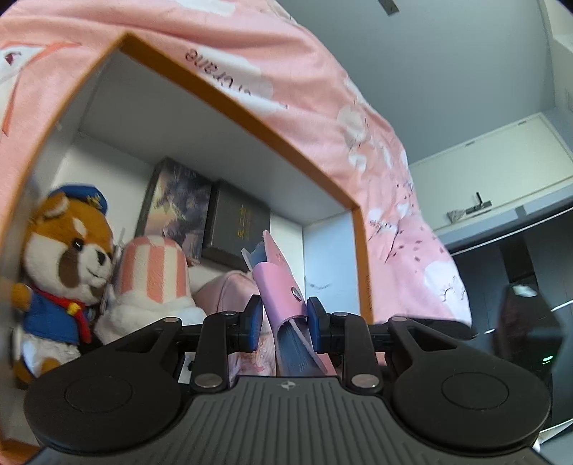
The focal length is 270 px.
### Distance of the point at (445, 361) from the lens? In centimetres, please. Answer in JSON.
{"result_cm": 6.1}

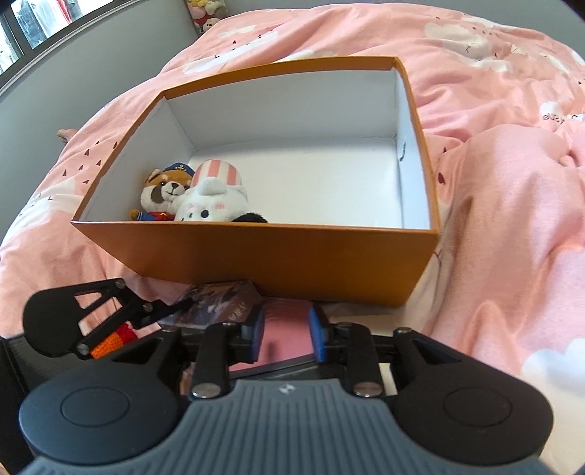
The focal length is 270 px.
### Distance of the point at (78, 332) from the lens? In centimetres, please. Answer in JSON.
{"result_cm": 13.1}

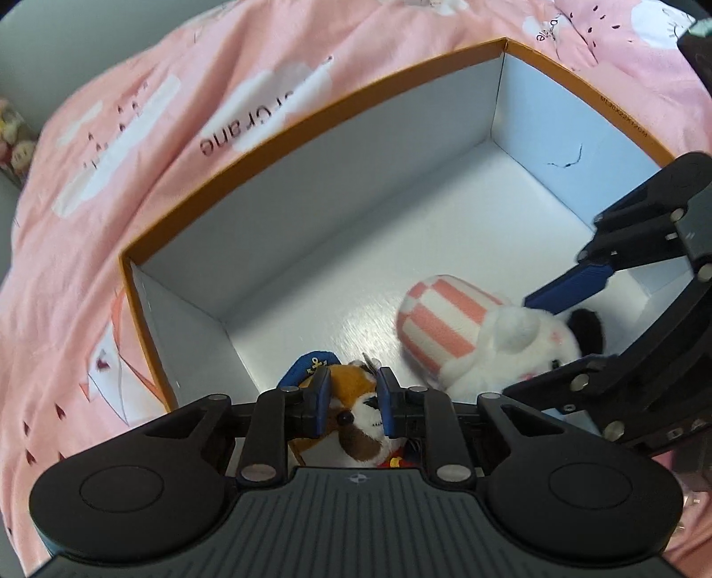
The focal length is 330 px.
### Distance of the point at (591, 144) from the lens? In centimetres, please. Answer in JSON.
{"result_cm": 17.6}

